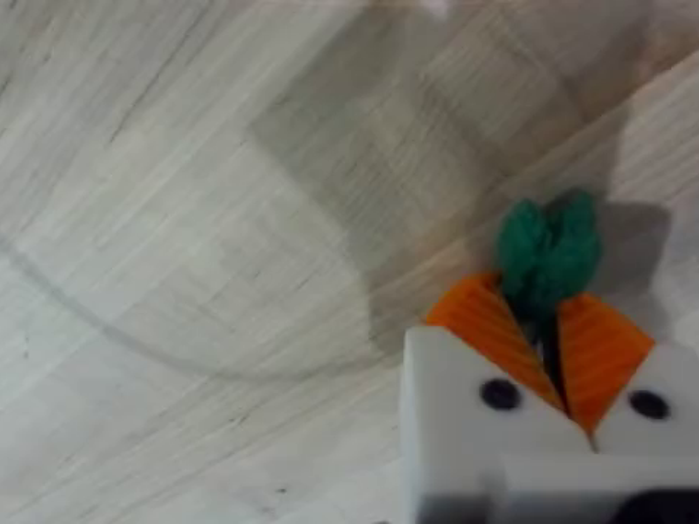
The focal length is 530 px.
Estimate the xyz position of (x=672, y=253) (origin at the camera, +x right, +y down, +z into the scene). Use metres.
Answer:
(0.117, -0.003, 0.184)

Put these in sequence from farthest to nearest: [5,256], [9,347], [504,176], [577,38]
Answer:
[9,347] → [5,256] → [504,176] → [577,38]

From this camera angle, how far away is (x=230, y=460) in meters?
0.265

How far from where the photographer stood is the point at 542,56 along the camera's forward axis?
0.153m

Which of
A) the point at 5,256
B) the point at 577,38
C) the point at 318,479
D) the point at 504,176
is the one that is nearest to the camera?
the point at 577,38

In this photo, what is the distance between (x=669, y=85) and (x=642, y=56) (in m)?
0.013

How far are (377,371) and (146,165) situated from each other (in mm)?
120

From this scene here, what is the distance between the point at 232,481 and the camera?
273 millimetres

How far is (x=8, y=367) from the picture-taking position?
241 mm

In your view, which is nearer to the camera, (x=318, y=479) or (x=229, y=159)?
(x=229, y=159)

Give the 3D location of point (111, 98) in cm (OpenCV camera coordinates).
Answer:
(-7.4, -5.1, 17.3)

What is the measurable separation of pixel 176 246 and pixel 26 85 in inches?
2.65

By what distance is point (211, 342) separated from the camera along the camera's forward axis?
0.224 metres

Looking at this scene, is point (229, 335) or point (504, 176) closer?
point (504, 176)

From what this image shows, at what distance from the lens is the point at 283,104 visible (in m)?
0.168

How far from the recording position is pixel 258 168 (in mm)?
181

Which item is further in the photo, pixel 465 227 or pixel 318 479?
pixel 318 479

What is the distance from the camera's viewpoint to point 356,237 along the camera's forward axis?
192 millimetres

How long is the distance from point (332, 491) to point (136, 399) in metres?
0.107

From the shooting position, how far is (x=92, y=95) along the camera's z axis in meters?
0.173

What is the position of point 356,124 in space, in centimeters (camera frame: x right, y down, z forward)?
(0.2, -4.4, 17.0)

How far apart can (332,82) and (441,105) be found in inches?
1.35

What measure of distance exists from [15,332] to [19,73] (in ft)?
0.364
